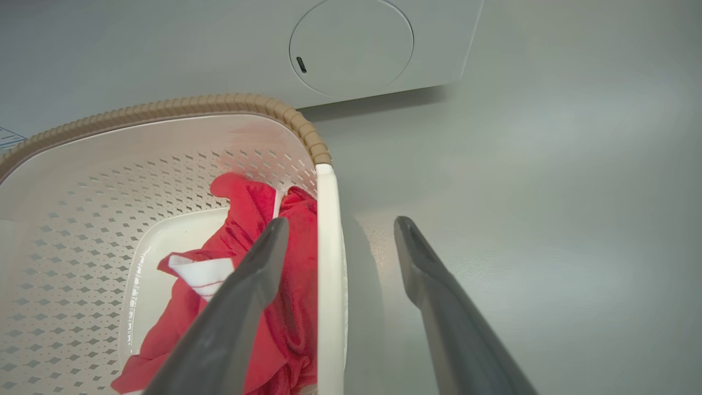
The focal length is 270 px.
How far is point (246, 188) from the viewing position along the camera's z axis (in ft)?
0.665
